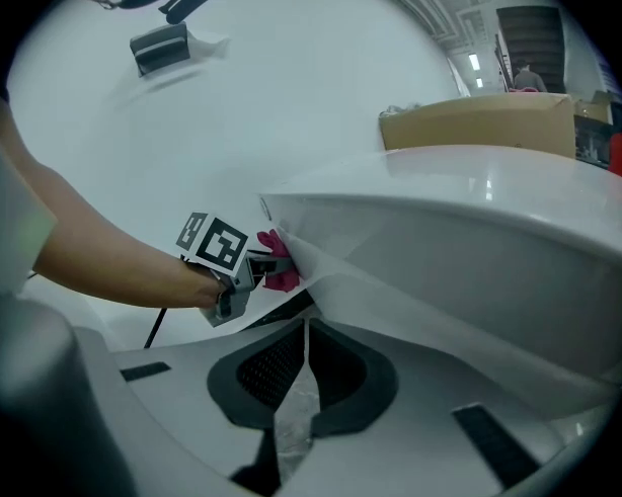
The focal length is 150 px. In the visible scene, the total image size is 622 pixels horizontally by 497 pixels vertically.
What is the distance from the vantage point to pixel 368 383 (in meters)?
0.046

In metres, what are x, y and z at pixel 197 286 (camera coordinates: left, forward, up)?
(0.145, 0.166, -0.050)

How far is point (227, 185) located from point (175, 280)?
1.029ft

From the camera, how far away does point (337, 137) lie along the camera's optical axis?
0.491m

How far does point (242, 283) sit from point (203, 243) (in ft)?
0.259

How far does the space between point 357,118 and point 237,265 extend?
70.4cm

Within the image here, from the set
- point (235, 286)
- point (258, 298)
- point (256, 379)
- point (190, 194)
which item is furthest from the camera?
point (258, 298)

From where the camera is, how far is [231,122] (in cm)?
32.0

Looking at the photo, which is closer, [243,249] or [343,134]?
[243,249]

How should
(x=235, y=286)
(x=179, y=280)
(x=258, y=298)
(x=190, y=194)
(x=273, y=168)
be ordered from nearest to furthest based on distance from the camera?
(x=179, y=280)
(x=235, y=286)
(x=190, y=194)
(x=273, y=168)
(x=258, y=298)

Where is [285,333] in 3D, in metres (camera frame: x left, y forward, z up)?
(0.015, 0.085, -0.051)

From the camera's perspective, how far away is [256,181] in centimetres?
40.6

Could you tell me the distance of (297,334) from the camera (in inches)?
3.72

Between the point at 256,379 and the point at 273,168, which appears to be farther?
the point at 273,168

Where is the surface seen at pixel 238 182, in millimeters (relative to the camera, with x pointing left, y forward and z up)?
(200, 381, 182)

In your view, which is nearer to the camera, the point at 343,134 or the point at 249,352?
the point at 249,352

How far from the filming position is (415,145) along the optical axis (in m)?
0.490

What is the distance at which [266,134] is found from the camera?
376 millimetres

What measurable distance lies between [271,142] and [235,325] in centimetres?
61.0

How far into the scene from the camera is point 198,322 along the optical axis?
40.6 cm

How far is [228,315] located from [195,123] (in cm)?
47.0

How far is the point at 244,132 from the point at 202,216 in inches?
13.45

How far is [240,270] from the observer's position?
0.202 m
